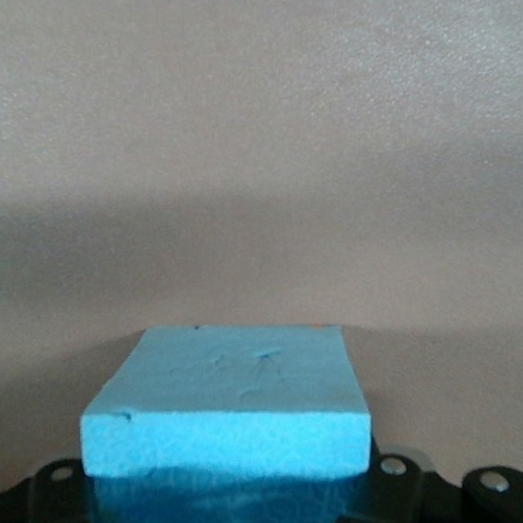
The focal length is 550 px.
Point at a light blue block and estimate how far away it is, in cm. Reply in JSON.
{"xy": [241, 402], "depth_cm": 11.2}
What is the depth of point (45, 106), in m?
0.157
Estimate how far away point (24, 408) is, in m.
0.168
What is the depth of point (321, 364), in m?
0.133
